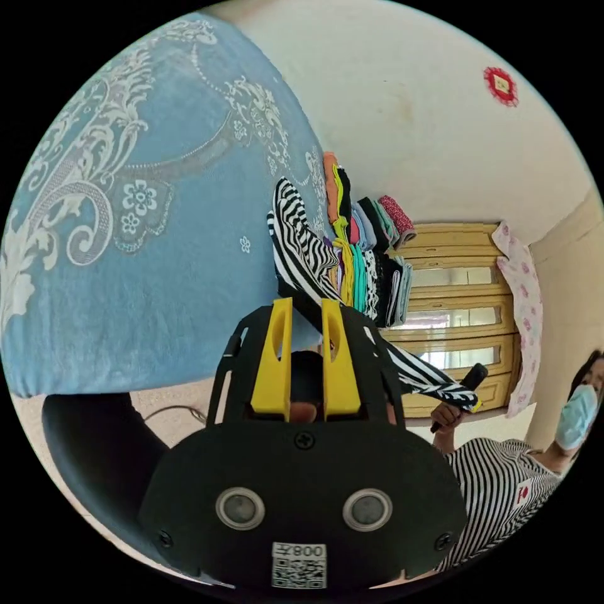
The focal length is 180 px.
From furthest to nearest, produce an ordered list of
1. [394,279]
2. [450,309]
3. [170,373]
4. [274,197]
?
[450,309], [394,279], [274,197], [170,373]

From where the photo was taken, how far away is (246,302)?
0.292 m

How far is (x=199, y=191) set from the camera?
0.649ft

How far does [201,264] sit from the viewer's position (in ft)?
0.687

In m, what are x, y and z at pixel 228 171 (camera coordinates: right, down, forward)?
(-0.137, -0.243, 0.243)

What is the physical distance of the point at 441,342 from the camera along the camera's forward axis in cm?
158.6

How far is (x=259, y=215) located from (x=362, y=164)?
1242mm

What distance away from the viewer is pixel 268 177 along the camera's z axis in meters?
0.359

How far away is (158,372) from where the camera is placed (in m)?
0.148

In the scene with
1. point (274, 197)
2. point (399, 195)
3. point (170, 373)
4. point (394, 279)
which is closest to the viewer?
point (170, 373)

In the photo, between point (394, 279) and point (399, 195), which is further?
point (399, 195)

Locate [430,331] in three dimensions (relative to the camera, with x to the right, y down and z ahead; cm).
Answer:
(137.4, 25.2, 165.8)

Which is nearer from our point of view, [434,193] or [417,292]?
[434,193]

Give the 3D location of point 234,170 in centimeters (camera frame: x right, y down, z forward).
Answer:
(-13.2, -25.6, 25.5)

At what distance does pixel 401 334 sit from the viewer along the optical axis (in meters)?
1.791

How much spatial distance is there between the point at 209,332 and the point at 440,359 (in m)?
2.214

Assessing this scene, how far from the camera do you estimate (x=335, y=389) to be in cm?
6.9

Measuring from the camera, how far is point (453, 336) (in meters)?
1.517

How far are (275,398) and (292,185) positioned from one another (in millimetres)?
560

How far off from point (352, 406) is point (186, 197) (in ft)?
0.932

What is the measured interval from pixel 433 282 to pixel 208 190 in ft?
7.103

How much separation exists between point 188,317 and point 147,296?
5.8cm
